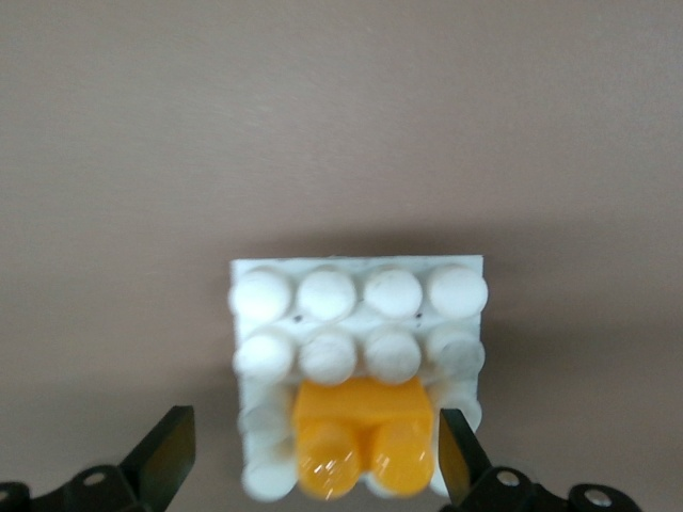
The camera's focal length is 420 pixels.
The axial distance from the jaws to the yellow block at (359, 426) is 2.0cm.
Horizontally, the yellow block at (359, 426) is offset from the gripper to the right.
